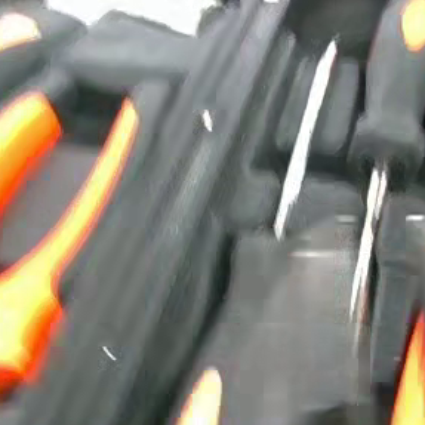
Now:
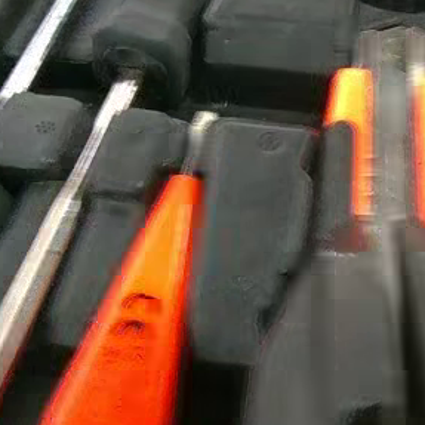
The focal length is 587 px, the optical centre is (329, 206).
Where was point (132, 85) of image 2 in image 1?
[383, 175]
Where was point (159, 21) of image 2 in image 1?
[404, 126]
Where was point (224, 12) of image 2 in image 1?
out of view
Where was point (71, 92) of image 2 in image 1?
[323, 177]
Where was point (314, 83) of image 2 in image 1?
out of view
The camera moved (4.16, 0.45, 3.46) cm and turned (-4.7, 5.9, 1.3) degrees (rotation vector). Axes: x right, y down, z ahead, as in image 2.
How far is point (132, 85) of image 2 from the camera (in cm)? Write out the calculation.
Match in image 1: (383, 175)
Lens distortion: small
Corrected for the turn = (383, 175) rotated by (4.7, -5.9, -1.3) degrees = (321, 126)
Shift in x = 321 - 132 = 189 px
Pixels from centre = 321 - 329 = -8 px
Depth = (focal length * move right - pixels from centre * move ahead) / shift = (587 * 4.16 - (-8) * 3.46) / 189 = (2441.92 - (-27.68)) / 189 = 2469.6 / 189 = 13.1 cm
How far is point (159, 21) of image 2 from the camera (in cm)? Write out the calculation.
Match in image 1: (404, 126)
Lens distortion: small
Corrected for the turn = (404, 126) rotated by (4.7, -5.9, -1.3) degrees = (341, 76)
Shift in x = 341 - 159 = 182 px
Pixels from centre = 341 - 329 = 12 px
Depth = (focal length * move right - pixels from centre * move ahead) / shift = (587 * 4.16 - 12 * 3.46) / 182 = (2441.92 - 41.52) / 182 = 2400.4 / 182 = 13.2 cm
